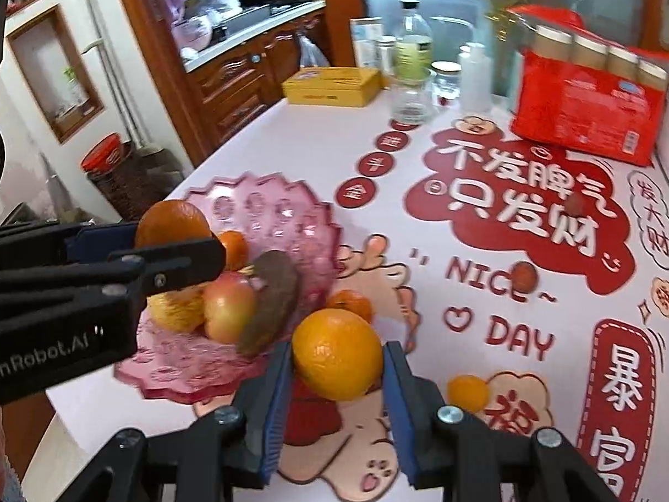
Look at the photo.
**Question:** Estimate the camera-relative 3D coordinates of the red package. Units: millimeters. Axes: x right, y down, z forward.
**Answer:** (400, -243, 381)

